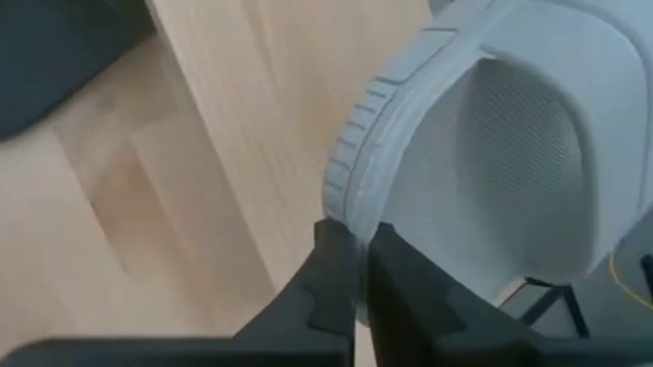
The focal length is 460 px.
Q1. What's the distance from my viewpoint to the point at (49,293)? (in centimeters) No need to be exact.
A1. Roughly 32 cm.

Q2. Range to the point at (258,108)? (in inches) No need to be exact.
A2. Roughly 10 in.

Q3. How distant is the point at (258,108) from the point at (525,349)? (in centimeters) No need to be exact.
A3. Roughly 23 cm.

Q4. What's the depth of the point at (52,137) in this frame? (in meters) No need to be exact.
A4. Roughly 0.33 m.

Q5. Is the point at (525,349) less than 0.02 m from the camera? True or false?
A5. False.

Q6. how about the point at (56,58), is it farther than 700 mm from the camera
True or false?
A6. False.

